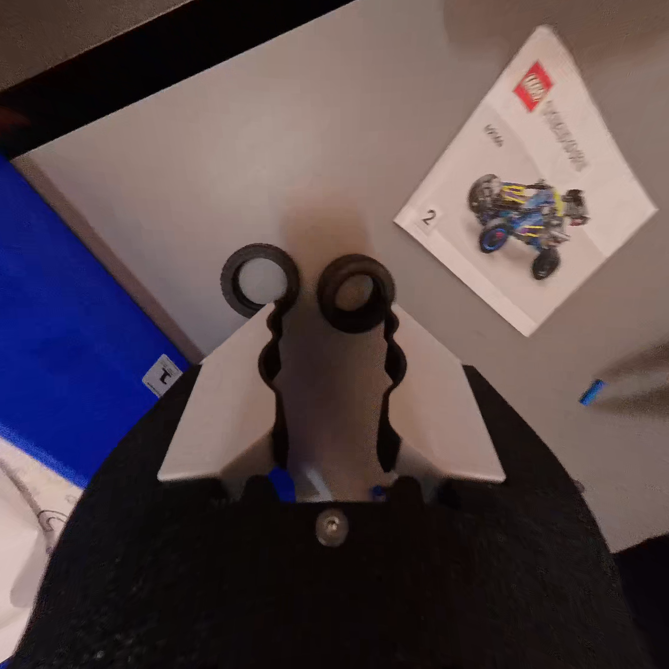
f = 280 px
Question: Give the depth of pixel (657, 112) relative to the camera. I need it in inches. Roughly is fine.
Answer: About 6 inches.

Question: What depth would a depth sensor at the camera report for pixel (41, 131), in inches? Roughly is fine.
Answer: About 5 inches.

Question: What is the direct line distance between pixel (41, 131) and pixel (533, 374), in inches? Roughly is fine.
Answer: About 13 inches.

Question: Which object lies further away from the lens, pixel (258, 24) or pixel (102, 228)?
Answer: Pixel (102, 228).

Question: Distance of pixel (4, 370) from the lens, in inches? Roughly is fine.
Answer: About 3 inches.

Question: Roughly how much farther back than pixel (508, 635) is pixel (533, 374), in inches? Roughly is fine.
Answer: About 7 inches.

